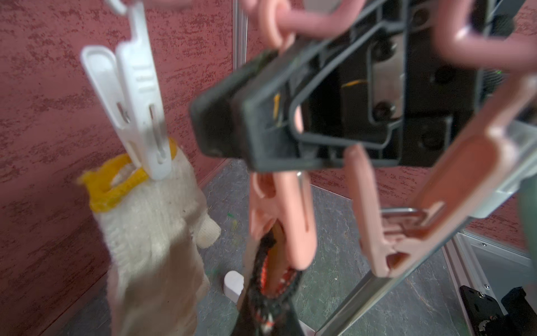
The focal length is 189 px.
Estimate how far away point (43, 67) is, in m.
0.230
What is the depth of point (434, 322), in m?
0.400
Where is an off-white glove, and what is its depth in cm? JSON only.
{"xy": [151, 221], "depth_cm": 9.9}
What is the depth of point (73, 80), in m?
0.259
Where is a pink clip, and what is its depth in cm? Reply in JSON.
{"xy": [284, 218], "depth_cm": 6.0}
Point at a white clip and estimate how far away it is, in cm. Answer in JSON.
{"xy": [139, 96], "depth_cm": 7.6}
